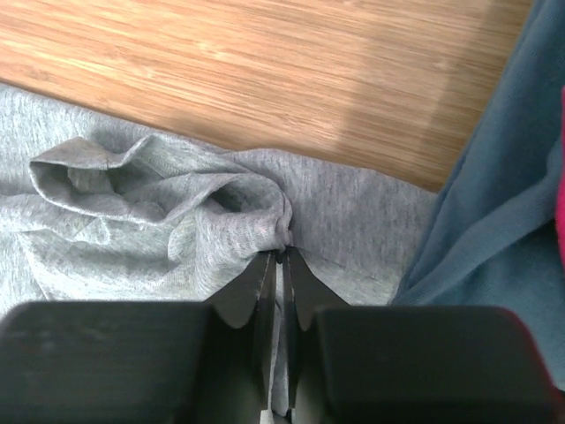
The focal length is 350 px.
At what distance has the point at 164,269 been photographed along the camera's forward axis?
167 mm

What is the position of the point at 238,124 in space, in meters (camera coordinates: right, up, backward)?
(-0.022, 0.043, -0.171)

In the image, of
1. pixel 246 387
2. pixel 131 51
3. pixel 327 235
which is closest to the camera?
pixel 246 387

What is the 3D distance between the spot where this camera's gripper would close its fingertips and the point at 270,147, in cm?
5.4

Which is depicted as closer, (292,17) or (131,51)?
(292,17)

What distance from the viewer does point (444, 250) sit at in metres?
0.110

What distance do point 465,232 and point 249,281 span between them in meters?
0.065

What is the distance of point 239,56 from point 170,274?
0.108m

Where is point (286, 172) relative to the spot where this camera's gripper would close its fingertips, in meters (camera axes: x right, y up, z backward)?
(0.004, 0.035, -0.004)

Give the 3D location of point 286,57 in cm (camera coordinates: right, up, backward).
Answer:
(0.1, 7.1, -15.8)

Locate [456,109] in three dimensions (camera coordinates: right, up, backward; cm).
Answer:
(7.4, 4.4, -14.7)

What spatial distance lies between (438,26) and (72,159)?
16.8 cm

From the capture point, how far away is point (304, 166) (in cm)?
15.1

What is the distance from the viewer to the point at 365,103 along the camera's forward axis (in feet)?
0.508

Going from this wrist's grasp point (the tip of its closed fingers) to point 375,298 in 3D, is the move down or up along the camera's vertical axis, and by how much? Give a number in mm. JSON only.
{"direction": "down", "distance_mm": 19}

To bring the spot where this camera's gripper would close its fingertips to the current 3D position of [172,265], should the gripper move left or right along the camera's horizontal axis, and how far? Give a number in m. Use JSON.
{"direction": "left", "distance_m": 0.050}

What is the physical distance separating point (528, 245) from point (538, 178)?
0.071 feet

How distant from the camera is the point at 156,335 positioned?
3.2 cm

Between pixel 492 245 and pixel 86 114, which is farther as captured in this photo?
pixel 86 114

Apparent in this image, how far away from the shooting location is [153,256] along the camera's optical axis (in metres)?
0.169

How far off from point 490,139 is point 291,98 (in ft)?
0.287

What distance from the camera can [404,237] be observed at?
0.455 ft

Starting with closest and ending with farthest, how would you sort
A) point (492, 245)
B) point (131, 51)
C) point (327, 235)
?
point (492, 245), point (327, 235), point (131, 51)

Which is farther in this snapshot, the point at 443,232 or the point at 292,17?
the point at 292,17

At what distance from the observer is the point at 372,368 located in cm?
3.1

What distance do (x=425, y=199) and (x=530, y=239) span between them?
0.052 meters

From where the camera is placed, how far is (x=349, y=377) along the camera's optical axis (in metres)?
0.031
